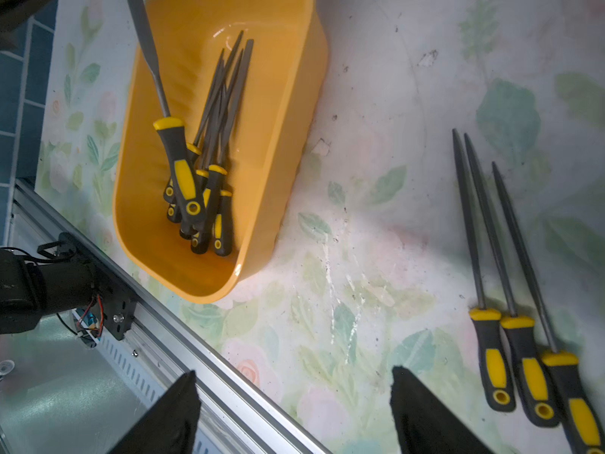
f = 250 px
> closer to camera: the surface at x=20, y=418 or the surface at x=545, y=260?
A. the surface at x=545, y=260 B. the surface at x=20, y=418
A
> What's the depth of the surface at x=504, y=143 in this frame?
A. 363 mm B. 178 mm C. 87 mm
B
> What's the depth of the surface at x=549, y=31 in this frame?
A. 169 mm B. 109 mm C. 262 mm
A
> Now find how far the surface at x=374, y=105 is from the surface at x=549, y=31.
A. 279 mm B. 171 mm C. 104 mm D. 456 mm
C
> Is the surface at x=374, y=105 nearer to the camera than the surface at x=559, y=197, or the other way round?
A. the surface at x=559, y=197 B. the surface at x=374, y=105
A
